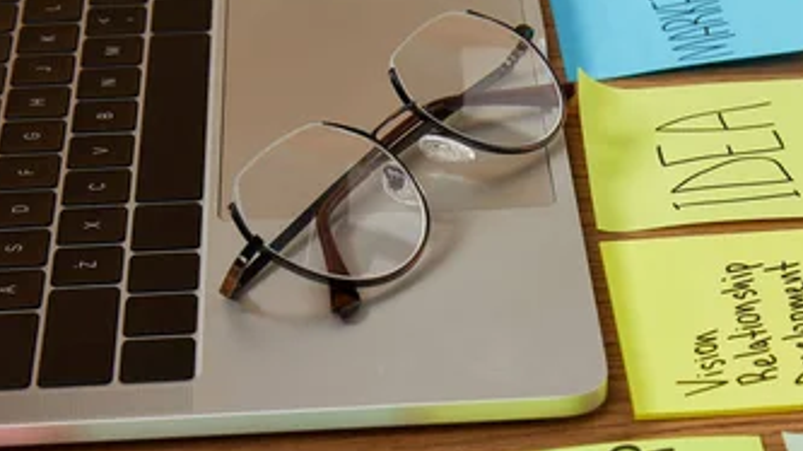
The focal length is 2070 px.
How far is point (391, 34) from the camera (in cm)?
53.0
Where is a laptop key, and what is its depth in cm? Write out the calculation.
Pixel: (174, 121)
Edges: (167, 201), (182, 34)
Span in pixels = sqrt((182 - 167)^2 + (201 - 34)^2) = 168 px
True span: about 4.0 cm
Depth = focal length * true span / span in pixels = 2070 * 4.0 / 168 = 49.3 cm
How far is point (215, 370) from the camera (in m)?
0.45
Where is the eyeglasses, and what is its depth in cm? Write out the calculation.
Pixel: (367, 172)
Edges: (223, 293), (536, 47)
Span in pixels = sqrt((536 - 223)^2 + (293 - 47)^2) = 398 px
True span: about 9.4 cm
Depth = focal length * true span / span in pixels = 2070 * 9.4 / 398 = 48.9 cm
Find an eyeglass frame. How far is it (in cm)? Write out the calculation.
Pixel: (391, 150)
Edges: (225, 297), (538, 47)
Span in pixels = sqrt((538 - 225)^2 + (297 - 47)^2) = 401 px
True span: about 9.1 cm
Depth = focal length * true span / span in pixels = 2070 * 9.1 / 401 = 47.0 cm
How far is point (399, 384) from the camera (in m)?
0.45
